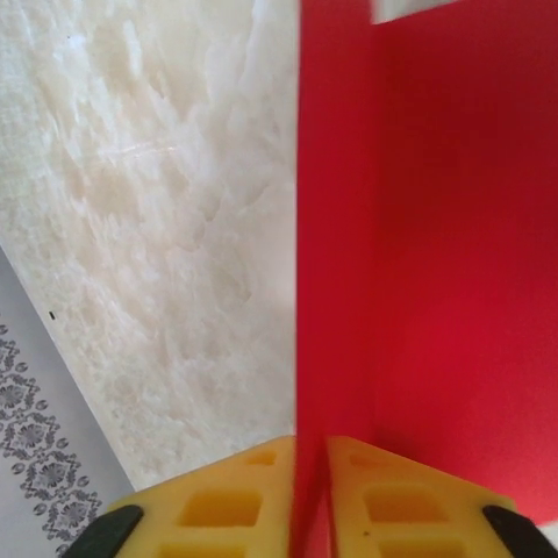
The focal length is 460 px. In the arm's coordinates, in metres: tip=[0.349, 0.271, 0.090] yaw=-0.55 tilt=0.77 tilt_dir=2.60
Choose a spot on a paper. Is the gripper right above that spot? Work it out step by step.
Paper: pixel (498, 256)
Spot straight below the gripper: (473, 326)
Offset right in the picture ≈ 0.001 m
Offset up in the picture ≈ 0.023 m
Picture right, in the arm's axes = (cos(yaw), sin(yaw)) = (cos(-0.55), sin(-0.55)) = (0.853, -0.523)
Picture up, in the arm's axes = (-sin(yaw), cos(yaw)) = (0.523, 0.853)
Move = offset right * picture right + offset up * picture up = 0.001 * (0.853, -0.523) + 0.023 * (0.523, 0.853) = (0.013, 0.019) m
New position = tip + move = (0.349, 0.271) + (0.013, 0.019) = (0.362, 0.290) m
Distance to move = sqrt(0.013^2 + 0.019^2) = 0.023 m
Lined up (within 0.02 m)? 0.023 >= 0.02, so no
